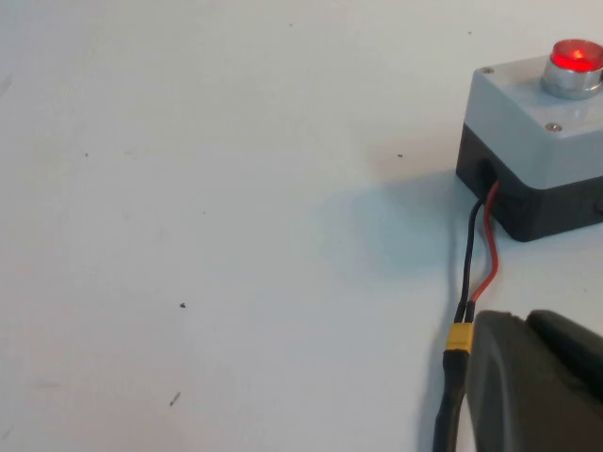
point-to-point distance the spot at (485, 78)–the yellow connector @ (459, 337): 5 inches
front-most of the spot at (587, 395), the yellow connector @ (459, 337): the spot at (587, 395)
sensor-to-spot at (486, 231) distance: 12 inches
depth at the spot at (593, 61): 11 inches
the spot at (444, 137) z-depth: 15 inches
measured depth of the spot at (365, 240): 12 inches
the spot at (485, 78) depth (from camera): 12 inches
